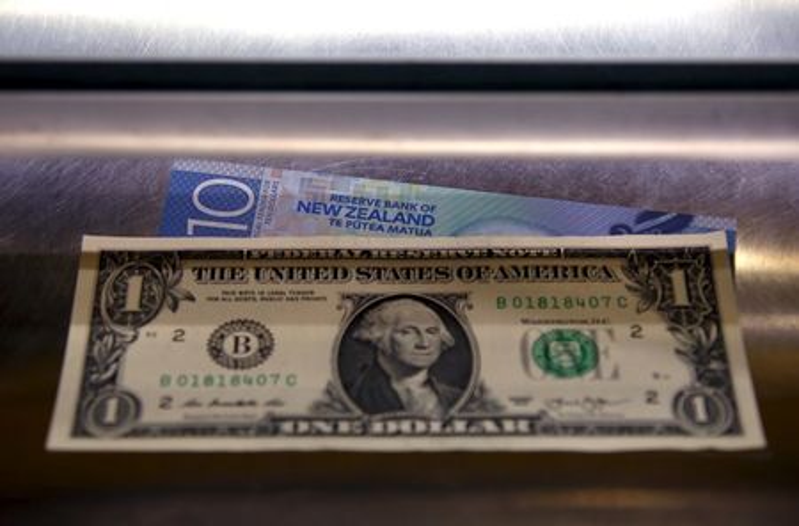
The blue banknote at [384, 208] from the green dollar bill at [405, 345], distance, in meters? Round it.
0.04m
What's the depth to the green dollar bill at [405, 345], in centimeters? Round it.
33cm
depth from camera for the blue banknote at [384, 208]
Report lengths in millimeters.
350mm
